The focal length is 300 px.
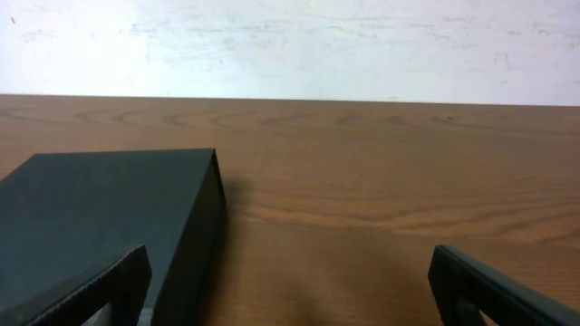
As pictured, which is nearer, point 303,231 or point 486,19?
point 303,231

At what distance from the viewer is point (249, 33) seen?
21.65 inches

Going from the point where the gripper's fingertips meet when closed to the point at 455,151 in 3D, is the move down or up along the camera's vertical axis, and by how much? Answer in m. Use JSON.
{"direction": "up", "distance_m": 0.050}

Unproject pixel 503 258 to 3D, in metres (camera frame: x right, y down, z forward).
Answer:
(0.212, 0.095, 0.285)

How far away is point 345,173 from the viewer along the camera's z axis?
40.7 cm

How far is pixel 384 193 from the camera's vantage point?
370mm

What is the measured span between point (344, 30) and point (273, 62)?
0.15 metres

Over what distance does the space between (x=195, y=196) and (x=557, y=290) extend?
327 mm

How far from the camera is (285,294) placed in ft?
0.87

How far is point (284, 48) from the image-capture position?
558 millimetres

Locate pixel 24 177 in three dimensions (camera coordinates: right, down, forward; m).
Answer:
(-0.256, 0.016, 0.284)

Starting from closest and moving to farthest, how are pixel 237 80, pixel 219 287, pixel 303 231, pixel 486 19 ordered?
1. pixel 219 287
2. pixel 303 231
3. pixel 486 19
4. pixel 237 80

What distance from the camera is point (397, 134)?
1.594ft

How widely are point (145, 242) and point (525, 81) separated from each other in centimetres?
65.9

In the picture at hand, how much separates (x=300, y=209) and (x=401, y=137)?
234 millimetres

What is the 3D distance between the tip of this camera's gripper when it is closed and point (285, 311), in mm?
184

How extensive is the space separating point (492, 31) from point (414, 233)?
408 millimetres

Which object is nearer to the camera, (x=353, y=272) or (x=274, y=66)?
(x=353, y=272)

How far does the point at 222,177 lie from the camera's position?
41.2 centimetres

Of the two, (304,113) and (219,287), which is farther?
(304,113)

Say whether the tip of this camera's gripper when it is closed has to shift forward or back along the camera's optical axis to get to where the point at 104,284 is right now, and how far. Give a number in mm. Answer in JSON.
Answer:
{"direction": "back", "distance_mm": 22}

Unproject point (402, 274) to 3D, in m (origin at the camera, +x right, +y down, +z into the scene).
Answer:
(0.109, 0.107, 0.276)

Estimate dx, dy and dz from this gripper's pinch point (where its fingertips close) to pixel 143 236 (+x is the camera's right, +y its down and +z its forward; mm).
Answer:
(-107, 21, 123)

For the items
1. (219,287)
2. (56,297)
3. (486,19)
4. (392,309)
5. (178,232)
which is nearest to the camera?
(56,297)

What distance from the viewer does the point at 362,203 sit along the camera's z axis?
0.36 meters

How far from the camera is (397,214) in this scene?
1.119ft
